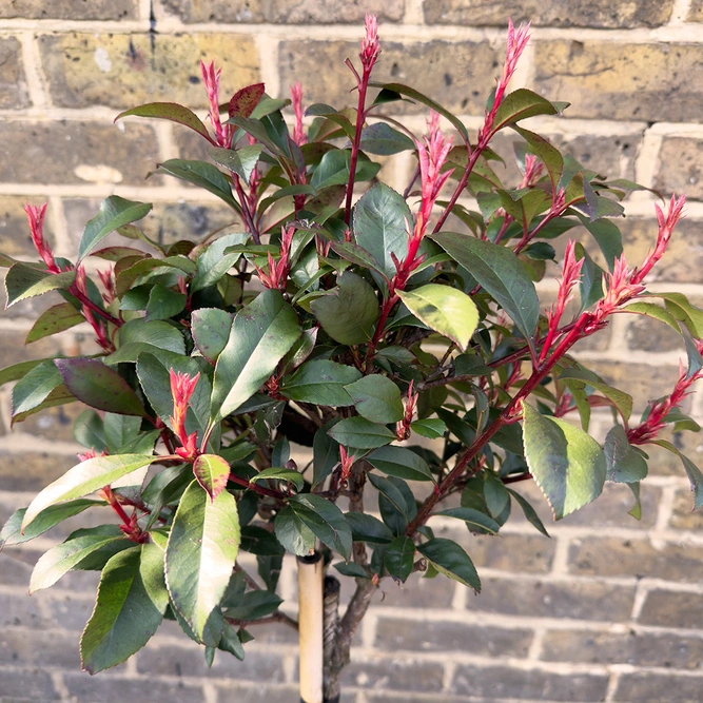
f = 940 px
<question>closer to camera: the green leaf @ (201, 559) or point (395, 527)?</question>
<answer>The green leaf @ (201, 559)</answer>
<question>What's the spatial distance between the weathered brick @ (142, 66) and the green leaf @ (201, 559) (cm)?</question>
<answer>~60.2 cm</answer>
<question>How far into the scene is the weathered brick @ (142, 66), counting from the camera (cm)?</question>
<answer>~97.3 cm</answer>
<question>Work out how far point (44, 145) is from the camera's viewpoint. Use cm.</question>
<answer>~100.9 cm</answer>
<question>From where this photo was taken, how far away is point (574, 53) (cm)?</question>
<answer>~94.8 cm</answer>
<question>distance from camera to point (60, 161) (cm)?</question>
<answer>~101.6 cm</answer>
<question>Calculate the distance from point (395, 527) to point (574, 53). Use cm.</question>
<answer>~51.1 cm</answer>
